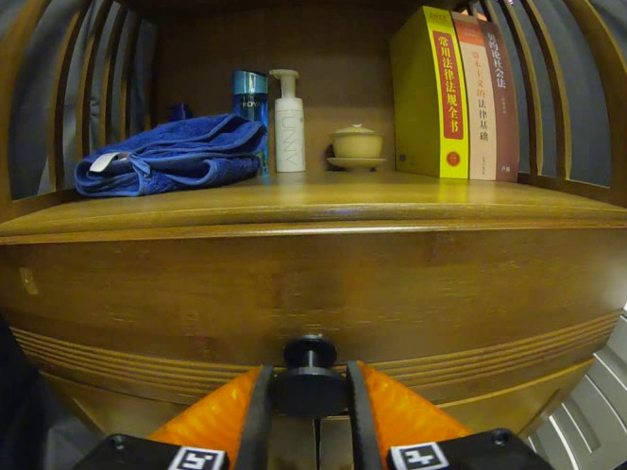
Looking at this photo, is the black knob located at x=310, y=377 or the spot at pixel x=349, y=34 farther from where the picture was taken?
Answer: spot at pixel x=349, y=34
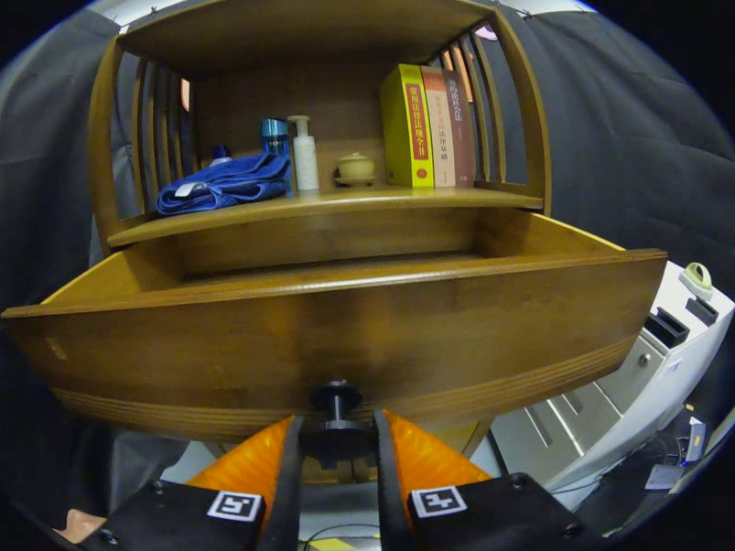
Looking at this photo, is the tabletop located at x=330, y=203 or the drawer located at x=330, y=340 farther from where the picture was taken?
Answer: tabletop
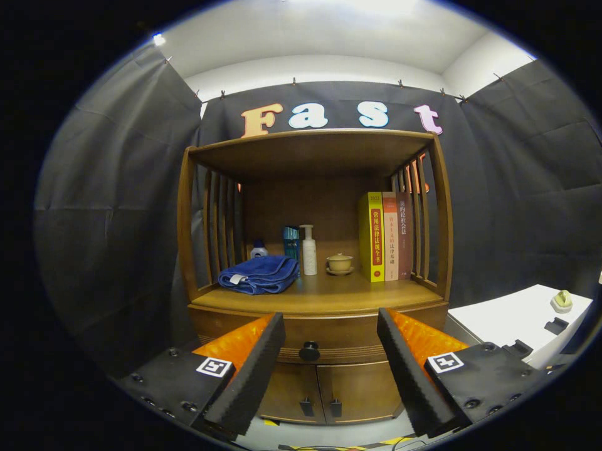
Looking at this photo, is the round dark knob located at x=308, y=351 or the small lidded cup located at x=339, y=263 farther from where the picture was taken?
Answer: small lidded cup
